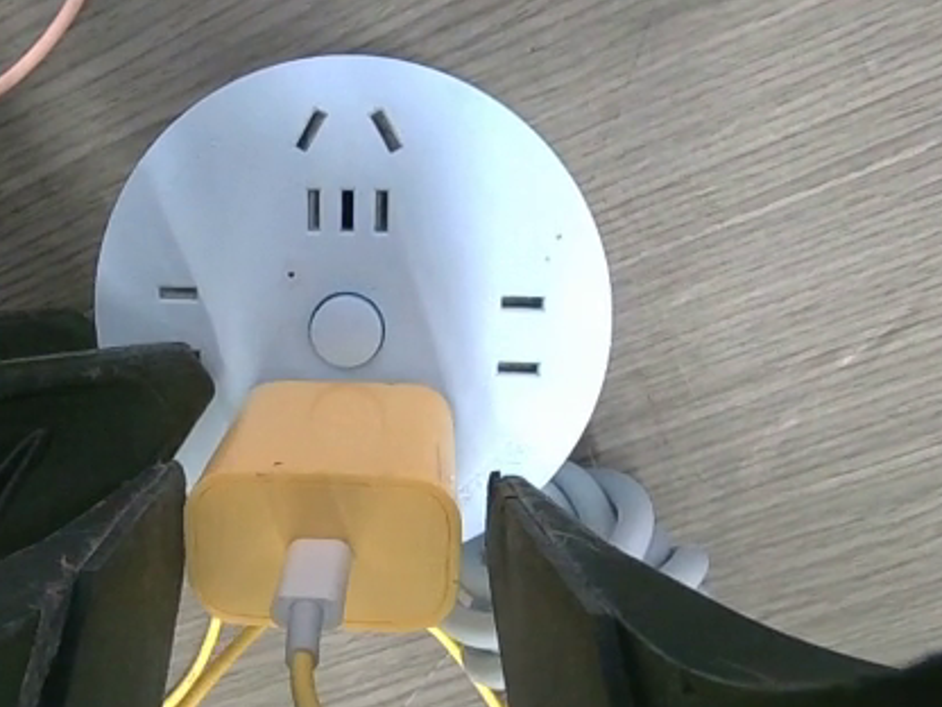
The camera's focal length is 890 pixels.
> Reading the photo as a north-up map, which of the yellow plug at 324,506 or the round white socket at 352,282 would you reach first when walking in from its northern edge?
the round white socket
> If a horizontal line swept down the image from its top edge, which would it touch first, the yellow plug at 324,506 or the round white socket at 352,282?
the round white socket
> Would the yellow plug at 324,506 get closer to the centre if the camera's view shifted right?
no
